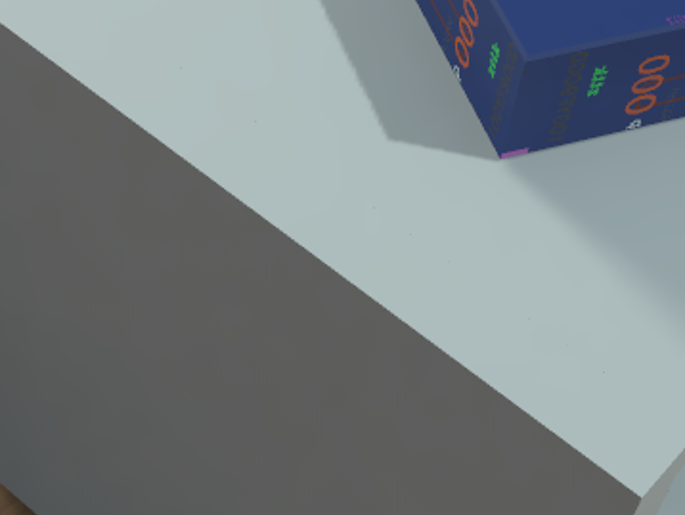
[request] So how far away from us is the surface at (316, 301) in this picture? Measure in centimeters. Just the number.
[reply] 33.9
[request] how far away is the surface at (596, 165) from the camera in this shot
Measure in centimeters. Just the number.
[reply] 34.9
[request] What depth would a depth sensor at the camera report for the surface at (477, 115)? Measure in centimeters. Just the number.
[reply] 35.3
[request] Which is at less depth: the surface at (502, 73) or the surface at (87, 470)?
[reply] surface at (502, 73)
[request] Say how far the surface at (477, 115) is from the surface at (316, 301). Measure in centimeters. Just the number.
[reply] 5.0
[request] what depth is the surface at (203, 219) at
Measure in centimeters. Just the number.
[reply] 34.9
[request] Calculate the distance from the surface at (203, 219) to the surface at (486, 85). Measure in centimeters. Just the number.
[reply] 6.1
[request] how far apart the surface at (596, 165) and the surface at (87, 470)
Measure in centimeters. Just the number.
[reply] 18.5
